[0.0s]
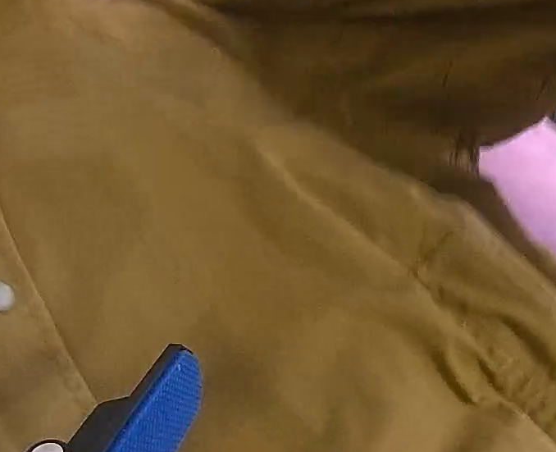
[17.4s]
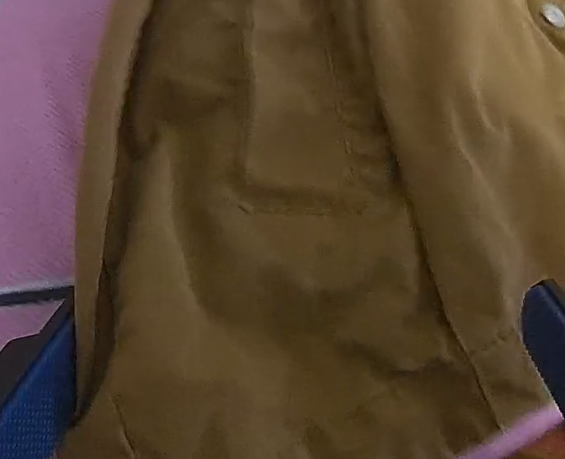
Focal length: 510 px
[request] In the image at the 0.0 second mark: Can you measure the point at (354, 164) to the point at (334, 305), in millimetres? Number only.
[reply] 70
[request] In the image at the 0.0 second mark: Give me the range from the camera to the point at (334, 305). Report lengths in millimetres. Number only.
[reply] 187
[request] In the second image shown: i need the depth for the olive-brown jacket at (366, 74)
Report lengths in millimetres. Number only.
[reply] 130
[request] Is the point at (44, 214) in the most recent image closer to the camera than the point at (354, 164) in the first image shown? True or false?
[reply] true
